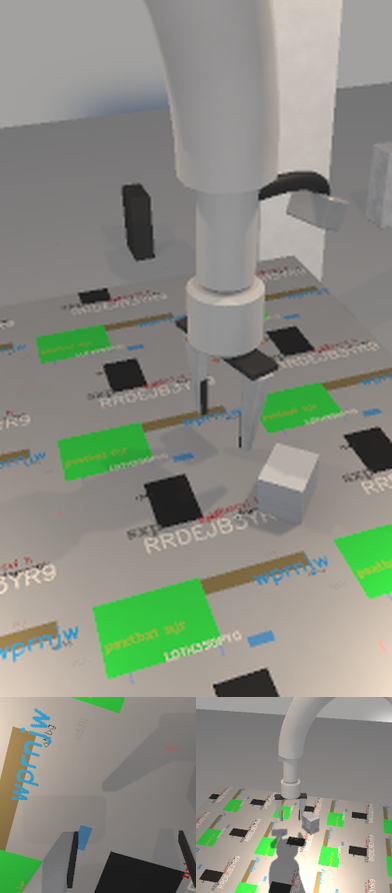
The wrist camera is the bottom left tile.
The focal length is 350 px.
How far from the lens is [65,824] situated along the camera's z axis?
21.0cm

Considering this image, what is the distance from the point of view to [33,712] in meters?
0.181

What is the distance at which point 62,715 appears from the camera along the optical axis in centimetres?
18.1

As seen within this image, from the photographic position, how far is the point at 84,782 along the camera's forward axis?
7.80 inches
